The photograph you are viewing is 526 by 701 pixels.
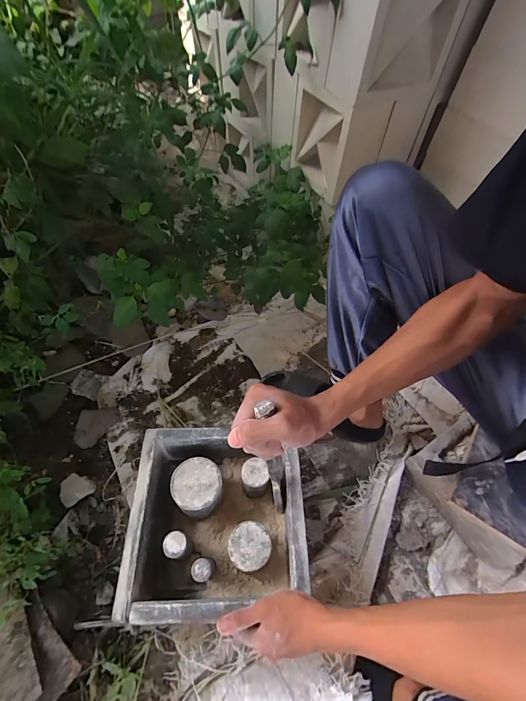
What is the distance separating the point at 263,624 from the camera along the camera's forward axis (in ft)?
1.263

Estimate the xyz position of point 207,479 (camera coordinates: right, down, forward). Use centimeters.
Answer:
(-8.3, 19.4, 49.8)

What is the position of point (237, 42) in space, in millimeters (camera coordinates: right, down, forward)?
(-51, -623, 673)

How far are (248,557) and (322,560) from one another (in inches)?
7.04

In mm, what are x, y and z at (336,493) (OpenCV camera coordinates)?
(139, 269, 625)

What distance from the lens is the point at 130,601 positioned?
0.411 metres

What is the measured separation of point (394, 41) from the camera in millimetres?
577

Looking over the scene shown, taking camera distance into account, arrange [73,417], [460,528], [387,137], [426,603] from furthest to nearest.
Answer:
[387,137] > [73,417] > [460,528] > [426,603]

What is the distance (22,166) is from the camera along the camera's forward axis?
0.583m

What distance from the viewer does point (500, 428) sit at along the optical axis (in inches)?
18.43

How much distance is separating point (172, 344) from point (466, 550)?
69.9 cm

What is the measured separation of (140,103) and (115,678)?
1.046 metres

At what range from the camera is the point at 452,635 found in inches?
9.67

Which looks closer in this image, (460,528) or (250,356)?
(460,528)

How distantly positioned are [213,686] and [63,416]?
502mm

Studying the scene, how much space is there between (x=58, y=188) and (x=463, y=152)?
89.4 cm

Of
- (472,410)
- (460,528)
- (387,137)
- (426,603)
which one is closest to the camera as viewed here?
(426,603)

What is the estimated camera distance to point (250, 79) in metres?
0.953

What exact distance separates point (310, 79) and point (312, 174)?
0.613 ft

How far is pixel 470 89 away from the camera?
2.188ft

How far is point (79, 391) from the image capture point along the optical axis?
655 millimetres

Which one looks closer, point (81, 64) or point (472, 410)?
point (472, 410)
